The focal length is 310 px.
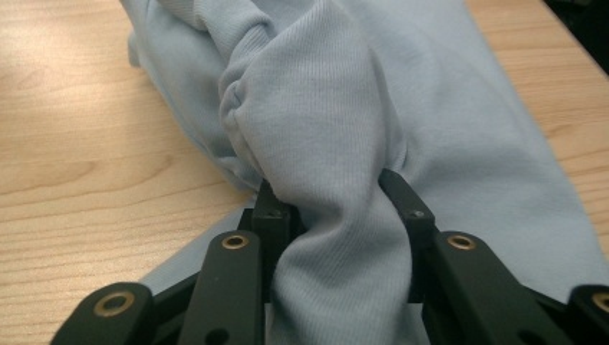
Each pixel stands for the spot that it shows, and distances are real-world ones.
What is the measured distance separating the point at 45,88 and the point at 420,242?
19.0 centimetres

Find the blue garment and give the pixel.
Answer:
(374, 92)

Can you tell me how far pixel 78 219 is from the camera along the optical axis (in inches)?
4.76

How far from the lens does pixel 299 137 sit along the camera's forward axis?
2.73 inches

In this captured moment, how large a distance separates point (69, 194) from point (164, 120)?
0.049 meters

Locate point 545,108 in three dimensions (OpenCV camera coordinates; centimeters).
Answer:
(11.4, -3.0, 14.6)

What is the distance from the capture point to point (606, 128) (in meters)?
0.140

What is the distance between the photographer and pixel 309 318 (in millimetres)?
62

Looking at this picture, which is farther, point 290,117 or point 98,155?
point 98,155

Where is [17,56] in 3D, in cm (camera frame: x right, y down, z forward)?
(-15.8, -6.4, 17.2)

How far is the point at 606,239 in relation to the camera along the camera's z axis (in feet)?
0.333

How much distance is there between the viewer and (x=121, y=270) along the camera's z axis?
110mm

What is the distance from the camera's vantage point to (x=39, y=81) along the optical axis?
6.34 inches

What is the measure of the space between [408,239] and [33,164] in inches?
6.12

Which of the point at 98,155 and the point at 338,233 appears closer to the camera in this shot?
the point at 338,233

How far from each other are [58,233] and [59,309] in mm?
29

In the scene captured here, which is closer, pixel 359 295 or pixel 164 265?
pixel 359 295

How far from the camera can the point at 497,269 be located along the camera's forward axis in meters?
0.062
